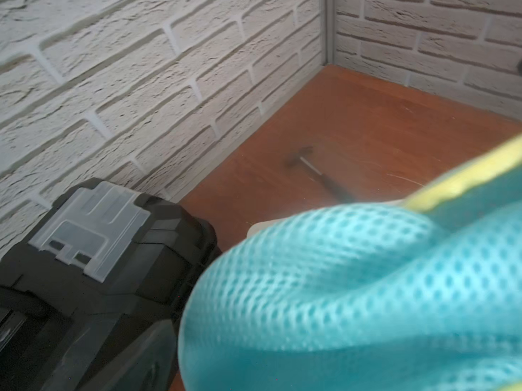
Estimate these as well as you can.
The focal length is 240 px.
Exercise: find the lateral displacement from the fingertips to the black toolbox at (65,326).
221 millimetres left, more or less.

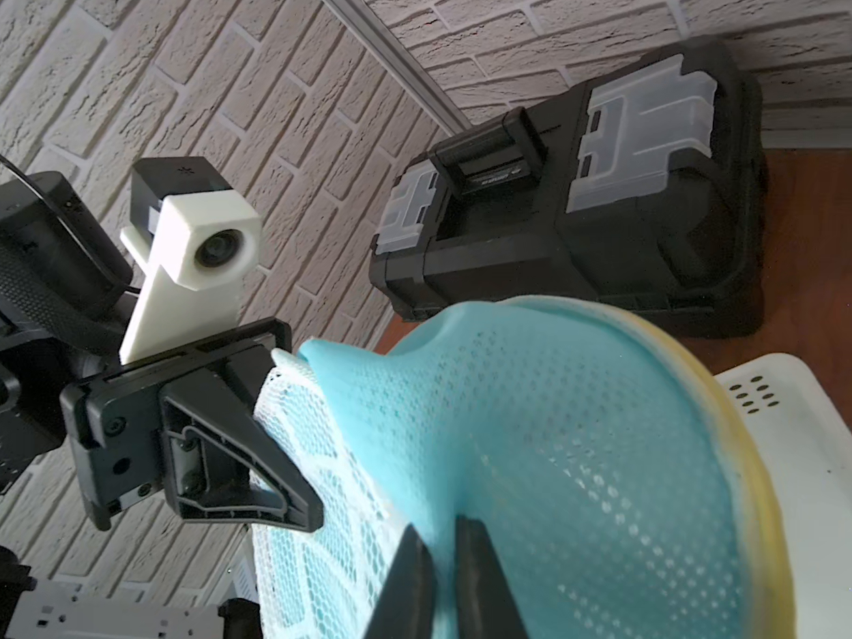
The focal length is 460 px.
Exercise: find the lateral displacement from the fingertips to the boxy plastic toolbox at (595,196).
115 millimetres right, more or less.

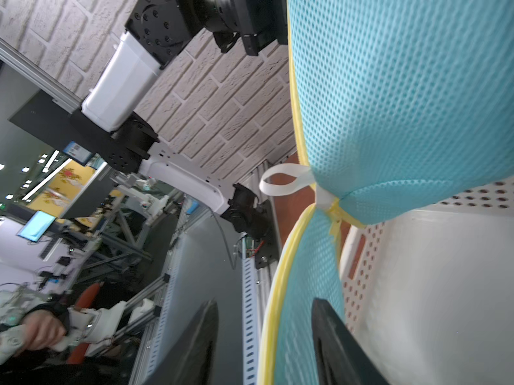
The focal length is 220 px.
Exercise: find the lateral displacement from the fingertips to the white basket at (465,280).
245 millimetres right, more or less.

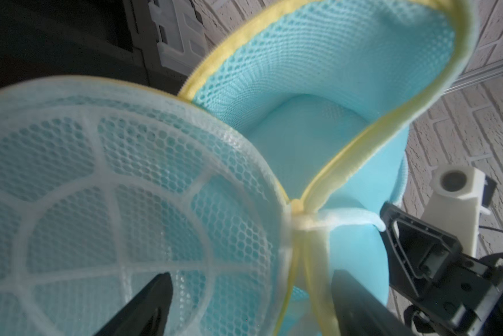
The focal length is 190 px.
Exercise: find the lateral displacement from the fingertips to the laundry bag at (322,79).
38 millimetres right, more or less.

